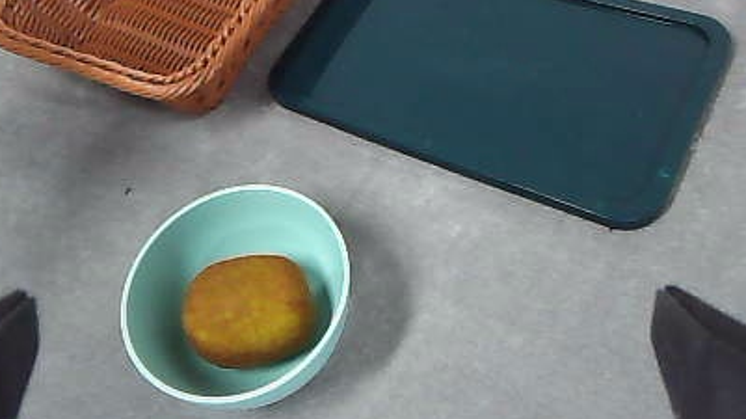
Q: Which one's nearer to the gripper jaws — the orange-yellow fruit or the flat dark teal rectangular plate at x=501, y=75?
A: the orange-yellow fruit
Q: I'd like the distance from the camera to the teal-green bowl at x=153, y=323. (in centimetres) A rough figure will do.
A: 44 cm
Q: Camera view: the teal-green bowl left or right of the gripper?
A: left
